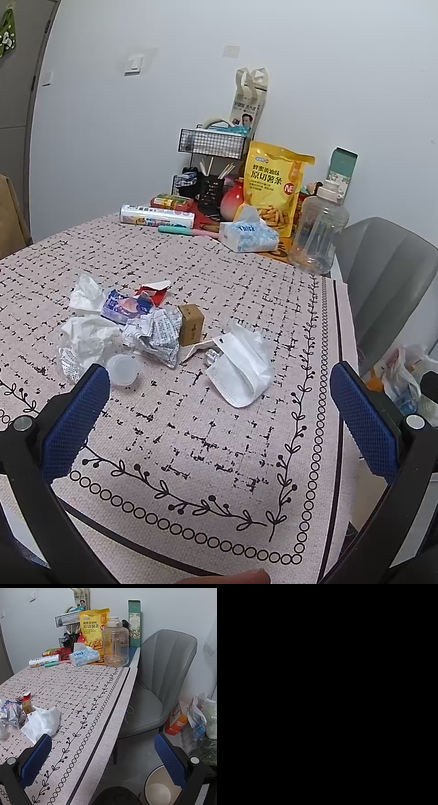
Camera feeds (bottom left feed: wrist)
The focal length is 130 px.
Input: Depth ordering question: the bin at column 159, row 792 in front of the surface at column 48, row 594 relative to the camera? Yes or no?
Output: yes
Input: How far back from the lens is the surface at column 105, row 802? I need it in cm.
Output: about 29.0 centimeters
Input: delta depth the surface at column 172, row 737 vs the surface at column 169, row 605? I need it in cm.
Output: about 38.8 centimeters
